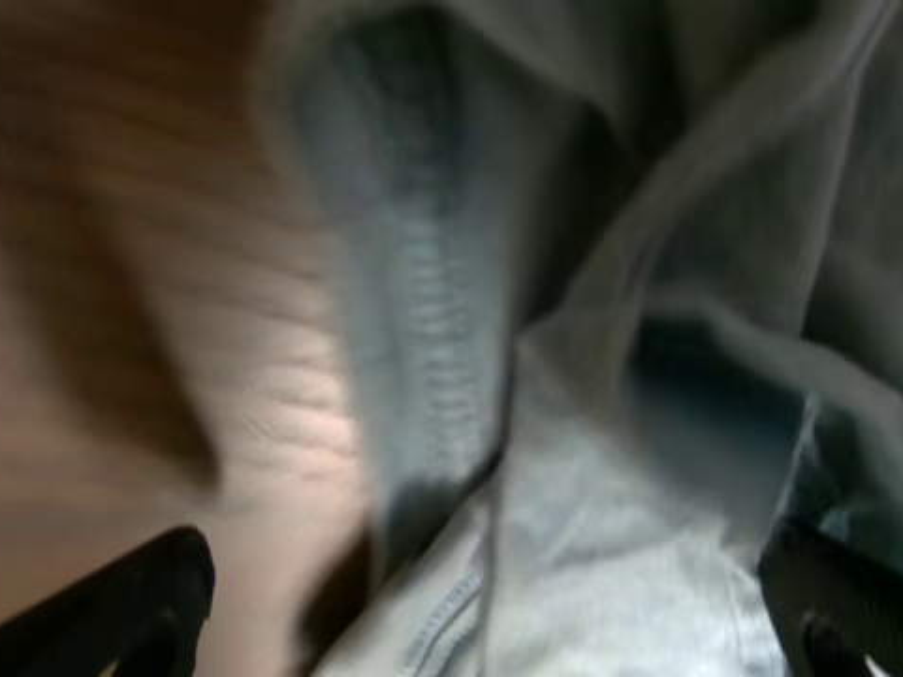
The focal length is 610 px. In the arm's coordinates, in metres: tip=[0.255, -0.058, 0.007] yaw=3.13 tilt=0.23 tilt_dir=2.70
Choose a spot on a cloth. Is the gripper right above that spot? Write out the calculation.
Cloth: at (706, 213)
Where the gripper would land: (470, 505)
Gap right in the image ≈ 0.032 m
Gap up in the image ≈ 0.050 m
Image right, in the arm's axes = (cos(yaw), sin(yaw)) = (cos(3.13), sin(3.13)) = (-1.000, 0.012)
Image up, in the arm's axes = (-sin(yaw), cos(yaw)) = (-0.012, -1.000)
Move = gap right · image right + gap up · image up = 0.032 · (-1.000, 0.012) + 0.050 · (-0.012, -1.000) = (-0.033, -0.050) m
New position = tip + move = (0.255, -0.058) + (-0.033, -0.050) = (0.222, -0.108) m
Distance to move = √((-0.033)² + (-0.050)²) = 0.060 m
Lined up (within 0.02 m)? 0.060 ≥ 0.02, so no
